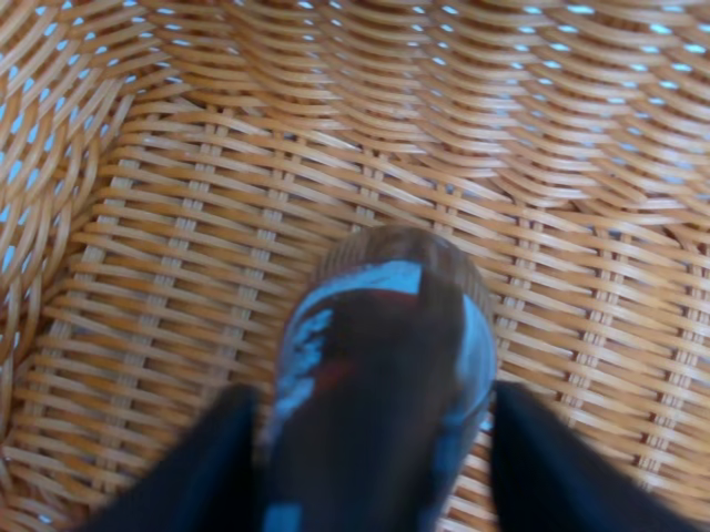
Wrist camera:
Tell me the distance between the surface at (476, 149) and the surface at (663, 319). Tell me briefly.
Best guess: 6.7 centimetres.
How far does the camera sit from the basket floor near (168, 222)? Answer in a sentence.
Its depth is about 19.3 centimetres.
How far from the camera would you say the surface at (57, 327) is? Tell me briefly.
Approximately 18.9 centimetres.
